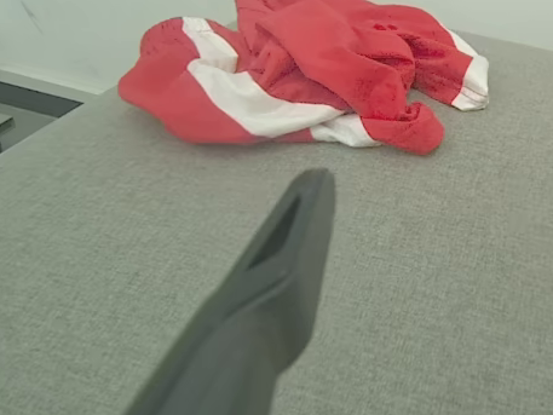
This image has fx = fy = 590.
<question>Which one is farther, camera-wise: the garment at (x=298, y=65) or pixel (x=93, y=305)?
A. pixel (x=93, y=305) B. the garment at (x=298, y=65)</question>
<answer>B</answer>
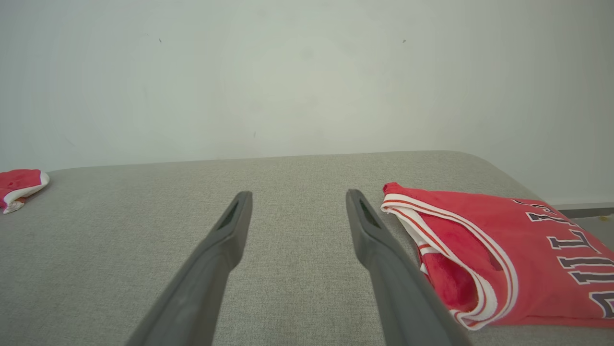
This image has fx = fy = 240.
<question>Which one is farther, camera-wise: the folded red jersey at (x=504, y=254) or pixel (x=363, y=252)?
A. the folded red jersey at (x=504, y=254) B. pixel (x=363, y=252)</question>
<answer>A</answer>
